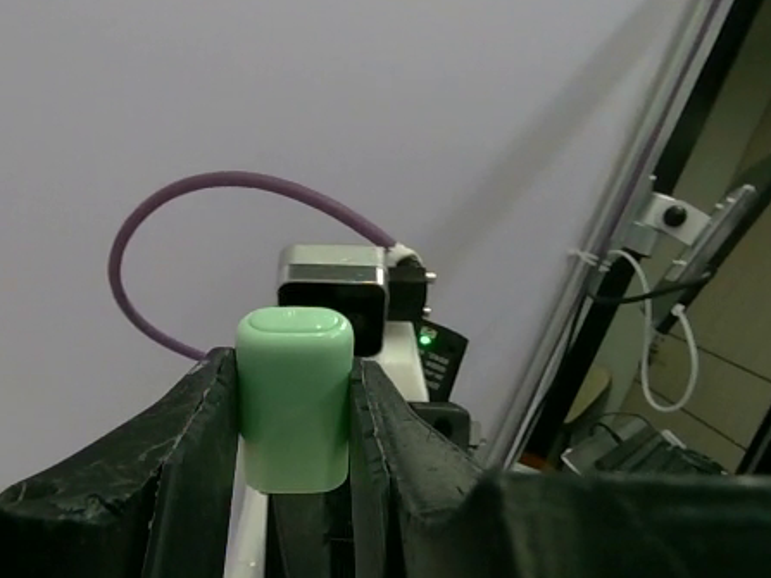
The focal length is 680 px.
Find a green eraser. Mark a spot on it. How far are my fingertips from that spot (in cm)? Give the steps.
Where the fingertips would meet: pixel (293, 373), depth ≈ 14.9 cm
Green eraser: pixel (292, 347), depth ≈ 13.3 cm
Ahead = object depth - fingertip depth = 13.3 - 14.9 = -1.6 cm
Right of the fingertips ≈ 0.0 cm
Down from the fingertips ≈ -0.7 cm
Straight-line distance = √(ahead² + right² + down²) = √((-1.6)² + 0.0² + (-0.7)²) = 1.7 cm
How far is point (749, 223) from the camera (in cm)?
60.5
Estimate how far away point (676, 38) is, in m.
0.688
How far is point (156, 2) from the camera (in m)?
0.662
